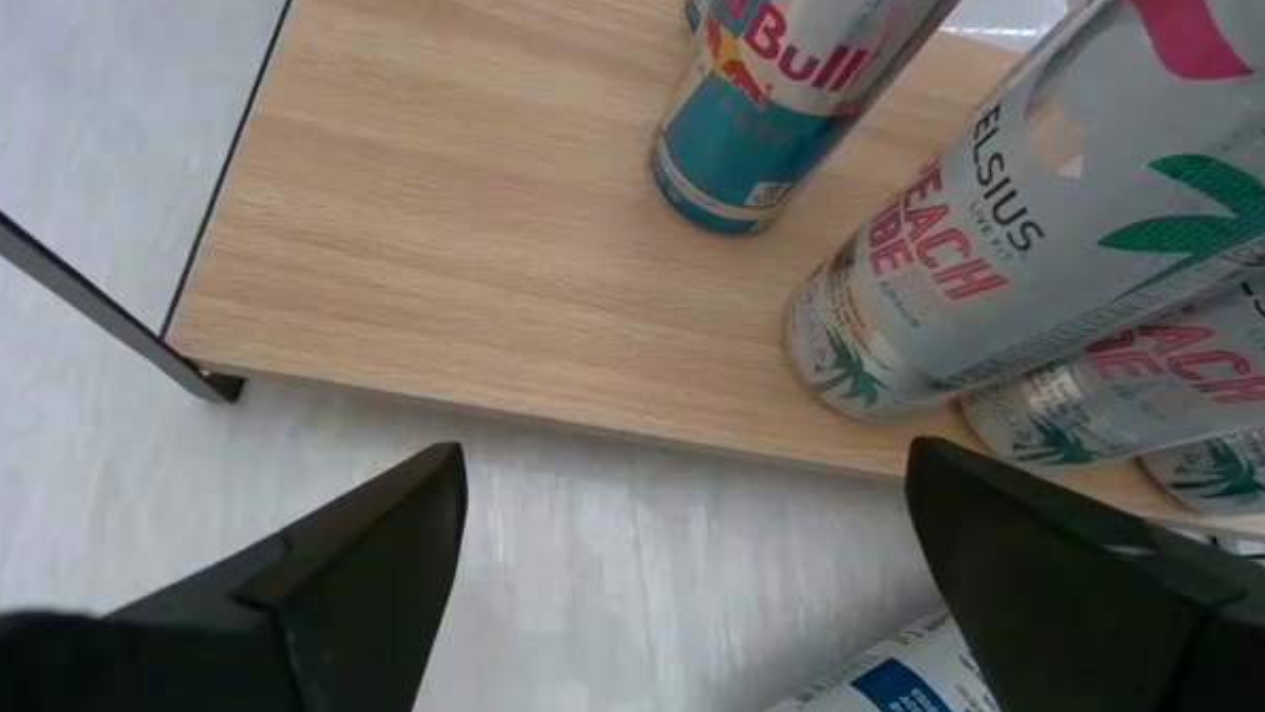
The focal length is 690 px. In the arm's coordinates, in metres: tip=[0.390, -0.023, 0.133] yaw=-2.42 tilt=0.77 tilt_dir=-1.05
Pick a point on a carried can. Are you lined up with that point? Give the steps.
Carried can: at (1189, 378)
Spot straight below the gripper: (574, 570)
Offset right in the image: about 0.129 m
Offset up in the image: about 0.033 m
Image right, in the arm's axes = (cos(yaw), sin(yaw)) = (cos(-2.42), sin(-2.42)) = (-0.751, -0.661)
Image up, in the arm's axes = (-sin(yaw), cos(yaw)) = (0.661, -0.751)
Move = offset right * image right + offset up * image up = 0.129 * (-0.751, -0.661) + 0.033 * (0.661, -0.751) = (-0.075, -0.110) m
Target = tip + move = (0.390, -0.023) + (-0.075, -0.110) = (0.315, -0.133) m
Length of the move = sqrt((-0.075)^2 + (-0.110)^2) = 0.133 m
Lined up (within 0.02 m)? 0.133 >= 0.02, so no
